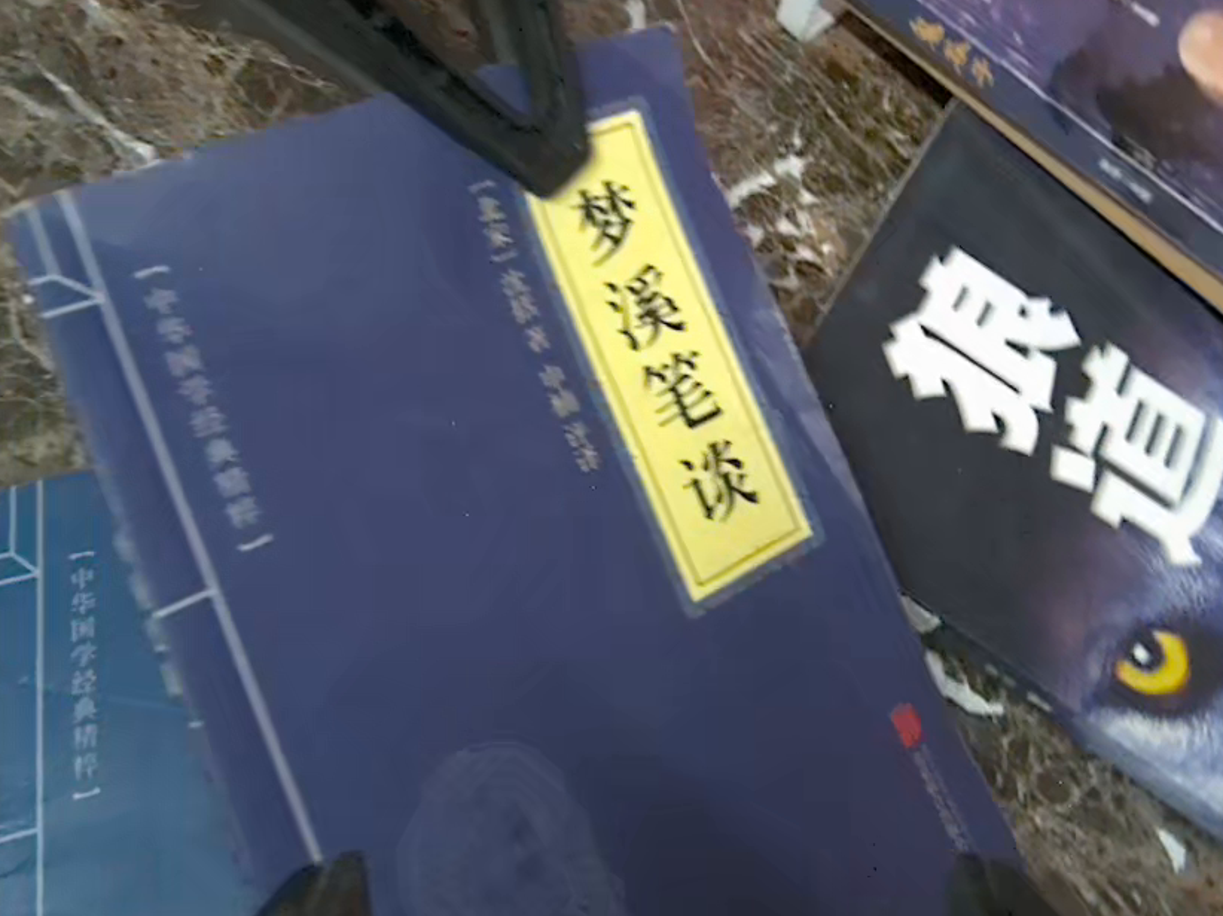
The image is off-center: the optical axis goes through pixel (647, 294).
Prompt: Camera-frame coordinates of the navy blue book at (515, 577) (x right, y down, z forward), in cm?
Response: (-2.2, 3.8, 17.5)

Prompt: Tell me the x, y and z of the yellow label as seen from the camera, in cm, with x right, y down, z forward.
Response: (0.2, -0.2, 20.1)

